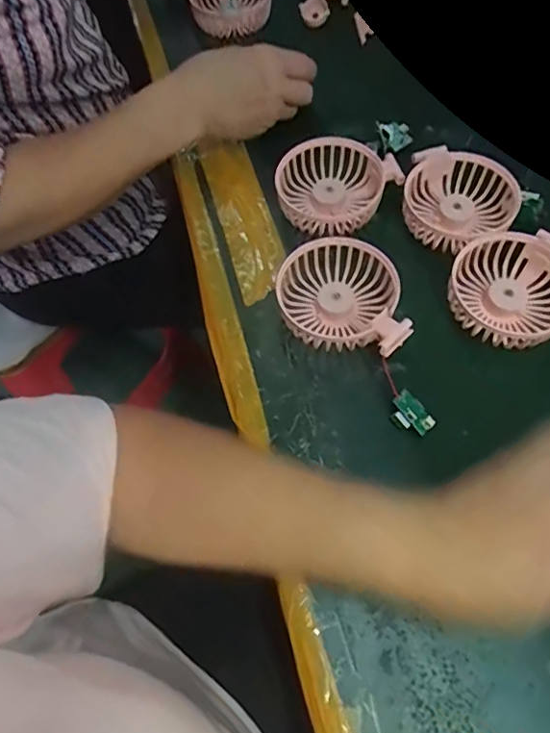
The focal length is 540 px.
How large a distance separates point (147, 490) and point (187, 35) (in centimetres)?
51.6

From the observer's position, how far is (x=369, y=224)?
1.488ft

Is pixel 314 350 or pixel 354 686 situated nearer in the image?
pixel 354 686

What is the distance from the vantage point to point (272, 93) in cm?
46.0

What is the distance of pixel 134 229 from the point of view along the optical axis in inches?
24.81

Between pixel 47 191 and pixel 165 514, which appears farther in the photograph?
pixel 47 191

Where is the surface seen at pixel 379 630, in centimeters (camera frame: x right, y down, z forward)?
(6.3, 15.8, 32.5)

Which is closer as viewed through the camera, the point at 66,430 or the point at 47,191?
the point at 66,430

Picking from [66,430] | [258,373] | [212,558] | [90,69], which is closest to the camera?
[66,430]

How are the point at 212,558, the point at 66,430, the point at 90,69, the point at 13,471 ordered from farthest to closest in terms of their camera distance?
1. the point at 90,69
2. the point at 212,558
3. the point at 66,430
4. the point at 13,471

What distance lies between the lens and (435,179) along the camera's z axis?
0.46m

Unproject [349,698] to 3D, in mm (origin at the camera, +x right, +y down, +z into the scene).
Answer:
(43, 190, 309)

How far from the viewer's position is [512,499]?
279mm

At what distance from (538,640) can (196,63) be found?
47.8cm

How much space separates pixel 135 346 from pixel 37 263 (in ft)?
0.99

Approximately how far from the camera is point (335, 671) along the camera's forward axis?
31.5cm

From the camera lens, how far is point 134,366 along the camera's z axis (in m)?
0.90

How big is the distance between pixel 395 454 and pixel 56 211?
0.33m

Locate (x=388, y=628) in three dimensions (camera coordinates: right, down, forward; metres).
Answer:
(0.068, 0.157, 0.325)

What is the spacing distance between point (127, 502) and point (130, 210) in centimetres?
39.7

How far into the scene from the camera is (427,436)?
372mm

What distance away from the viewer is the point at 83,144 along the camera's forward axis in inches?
16.62

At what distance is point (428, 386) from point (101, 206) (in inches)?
12.60
